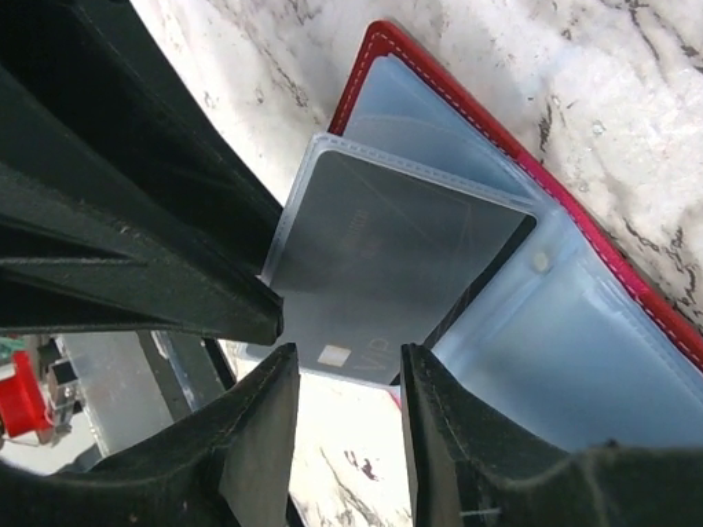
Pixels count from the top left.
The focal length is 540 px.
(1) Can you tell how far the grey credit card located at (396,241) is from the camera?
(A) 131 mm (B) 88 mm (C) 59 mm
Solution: (A) 131 mm
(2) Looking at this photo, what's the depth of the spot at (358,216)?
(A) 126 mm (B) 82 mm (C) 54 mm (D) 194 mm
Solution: (A) 126 mm
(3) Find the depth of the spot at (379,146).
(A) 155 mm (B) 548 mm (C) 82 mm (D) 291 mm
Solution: (A) 155 mm
